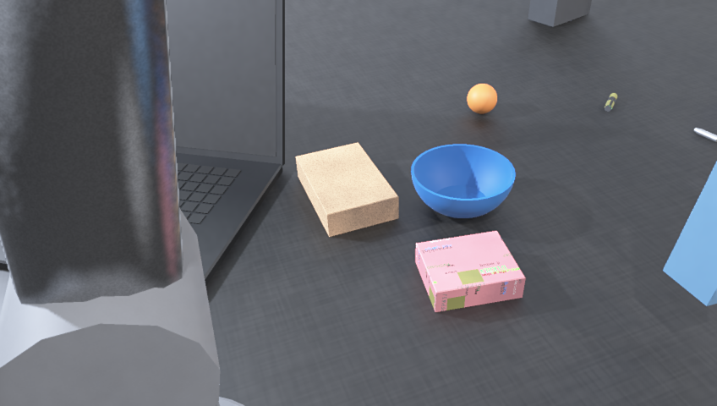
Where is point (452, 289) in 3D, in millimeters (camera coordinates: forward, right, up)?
(509, 85, -78)

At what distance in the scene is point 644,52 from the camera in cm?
98.5

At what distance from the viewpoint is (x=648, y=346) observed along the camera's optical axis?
481mm

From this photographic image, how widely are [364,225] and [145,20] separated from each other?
450 millimetres

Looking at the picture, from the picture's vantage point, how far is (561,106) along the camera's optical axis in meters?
0.836

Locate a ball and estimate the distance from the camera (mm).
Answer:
(482,98), 801 mm

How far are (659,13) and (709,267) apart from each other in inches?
35.47

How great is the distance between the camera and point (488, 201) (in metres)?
0.588

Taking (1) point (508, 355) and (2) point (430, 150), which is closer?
(1) point (508, 355)

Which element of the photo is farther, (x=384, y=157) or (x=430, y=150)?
(x=384, y=157)

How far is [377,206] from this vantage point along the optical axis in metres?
0.617

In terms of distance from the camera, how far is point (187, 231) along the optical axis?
31.4 cm

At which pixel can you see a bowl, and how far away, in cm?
(462,179), 67.8 cm

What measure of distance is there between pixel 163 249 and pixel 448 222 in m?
0.426

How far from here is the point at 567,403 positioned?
441 mm

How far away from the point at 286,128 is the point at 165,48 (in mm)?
615

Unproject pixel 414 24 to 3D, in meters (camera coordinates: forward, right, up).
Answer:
(1.155, 0.115, 0.365)

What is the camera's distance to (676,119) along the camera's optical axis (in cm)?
78.9
